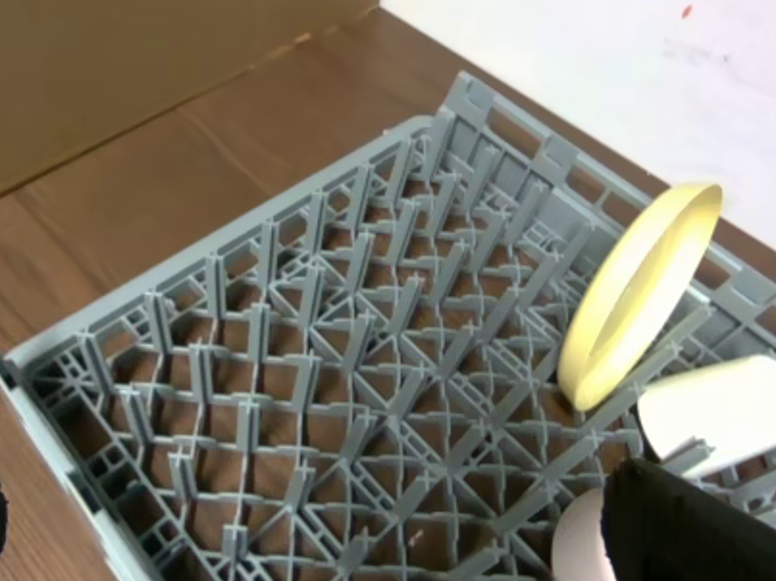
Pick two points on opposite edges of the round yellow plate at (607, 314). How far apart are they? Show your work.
True size: about 16.3 cm
Opposite edges: (569, 397), (701, 185)
Size in the image = sqrt((701 - 569)^2 + (397 - 185)^2) = 250 px
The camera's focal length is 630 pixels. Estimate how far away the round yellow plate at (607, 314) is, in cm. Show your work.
Distance = focal length * true size / size in the image = 630 * 16.3 / 250 = 41.1 cm
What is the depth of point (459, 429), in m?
0.488
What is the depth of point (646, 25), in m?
0.623
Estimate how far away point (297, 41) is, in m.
0.785
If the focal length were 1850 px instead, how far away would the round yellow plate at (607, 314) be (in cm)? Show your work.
Distance = focal length * true size / size in the image = 1850 * 16.3 / 250 = 120.6 cm
